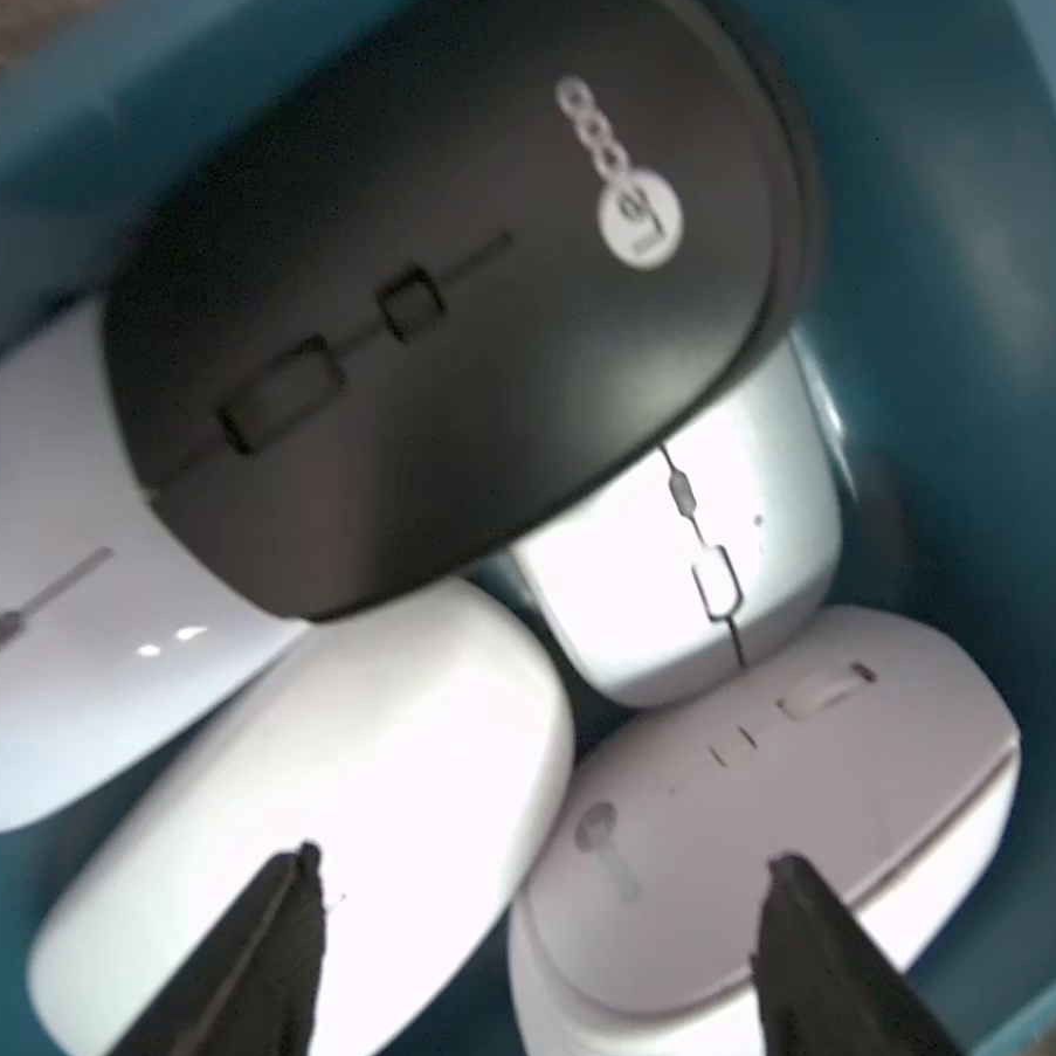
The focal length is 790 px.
Query: For a two-finger grasp, how wide is the black mouse located at <460, 299> (cm)?
Result: 5.7 cm
Query: Can you tell how far the storage box located at <1017, 263> is from the camera (cm)?
Result: 10.1 cm
Query: Given the ribbed white mouse located at <839, 759> and the black mouse located at <460, 299>, return the one farther from the camera.
Result: the ribbed white mouse
Query: Estimate the distance from the camera to the plain white mouse located at <360, 785>. In cm, please.
Result: 12.4 cm
Query: Give the true size of the black mouse located at <460, 299> along its longest axis. In cm, please.
Result: 8.9 cm
Query: The plain white mouse located at <360, 785> and the storage box located at <1017, 263>: distance (cm)?
Result: 11.7 cm
